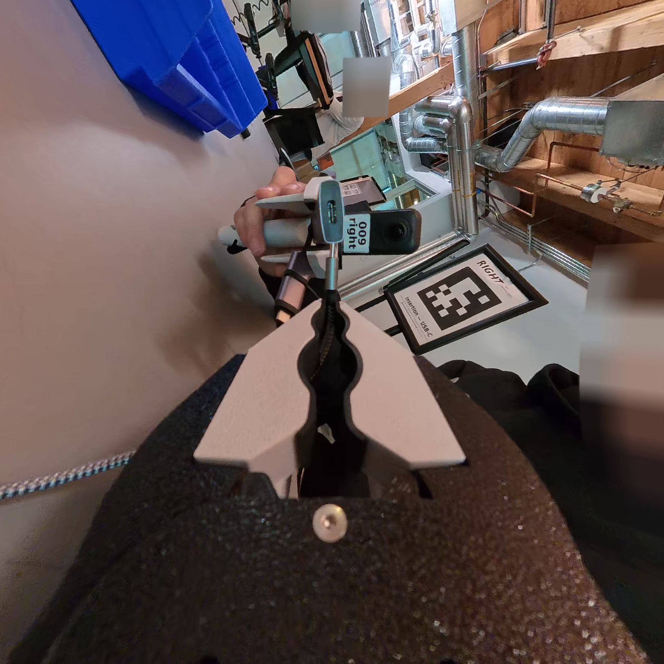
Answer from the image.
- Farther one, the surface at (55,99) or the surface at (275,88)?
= surface at (275,88)
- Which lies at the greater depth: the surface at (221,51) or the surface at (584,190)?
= surface at (584,190)
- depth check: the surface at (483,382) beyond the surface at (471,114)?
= no
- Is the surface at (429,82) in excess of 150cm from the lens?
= yes
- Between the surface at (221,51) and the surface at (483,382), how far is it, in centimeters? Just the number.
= 59.2
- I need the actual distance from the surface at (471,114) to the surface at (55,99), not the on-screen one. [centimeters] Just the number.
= 382.3
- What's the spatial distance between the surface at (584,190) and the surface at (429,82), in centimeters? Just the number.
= 237.4
